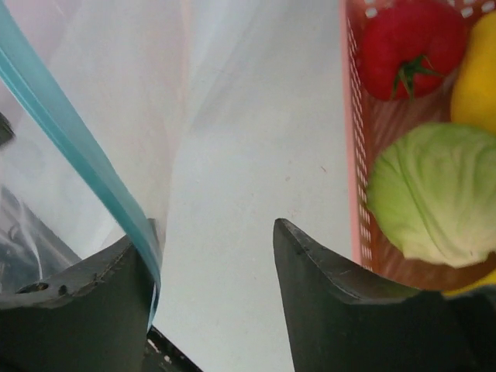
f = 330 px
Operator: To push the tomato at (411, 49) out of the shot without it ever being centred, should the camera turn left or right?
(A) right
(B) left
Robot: B
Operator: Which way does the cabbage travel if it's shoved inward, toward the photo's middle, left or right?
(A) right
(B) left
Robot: B
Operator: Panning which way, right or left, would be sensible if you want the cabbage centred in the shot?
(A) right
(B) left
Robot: A
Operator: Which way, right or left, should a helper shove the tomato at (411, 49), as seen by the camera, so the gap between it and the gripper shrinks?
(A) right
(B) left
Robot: B
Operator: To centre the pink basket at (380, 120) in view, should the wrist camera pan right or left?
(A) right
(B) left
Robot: A
